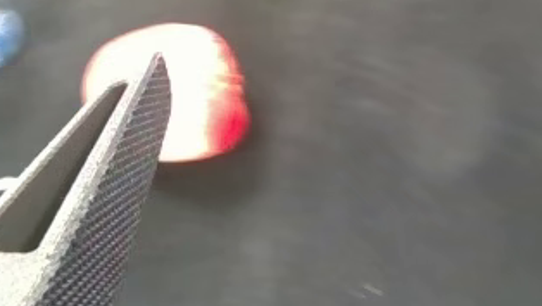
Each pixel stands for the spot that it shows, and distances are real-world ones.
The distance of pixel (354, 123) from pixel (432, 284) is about 9.4cm.
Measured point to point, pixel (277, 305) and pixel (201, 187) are 7.5cm apart.
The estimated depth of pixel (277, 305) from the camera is 28.5cm.
